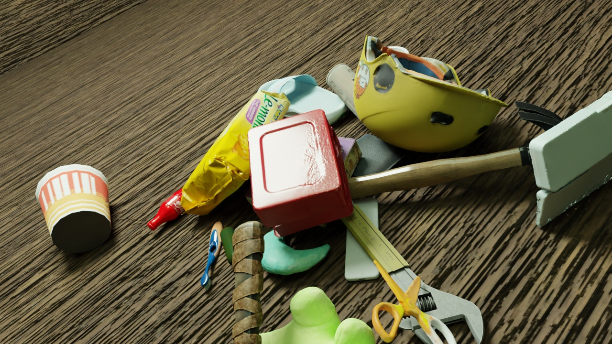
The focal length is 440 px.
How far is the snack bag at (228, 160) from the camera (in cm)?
76.8
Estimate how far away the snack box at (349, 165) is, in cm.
71.0
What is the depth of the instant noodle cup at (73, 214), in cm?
79.4
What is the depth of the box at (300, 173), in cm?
62.8
